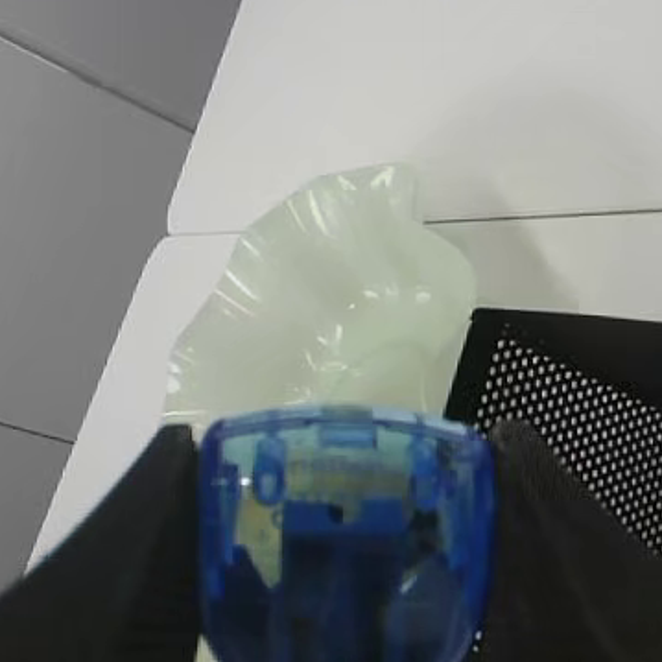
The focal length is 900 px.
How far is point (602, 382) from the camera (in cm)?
22.1
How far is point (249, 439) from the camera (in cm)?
10.6
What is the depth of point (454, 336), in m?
0.372
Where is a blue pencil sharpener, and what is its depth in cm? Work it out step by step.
Position in the image: (349, 515)
Endpoints: (201, 563), (489, 563)
Size in the image = 489 − 201 = 288 px
Physical size ≈ 3.4 cm
Depth = focal length × physical size ÷ size in the image = 900 × 3.4 ÷ 288 = 10.6 cm
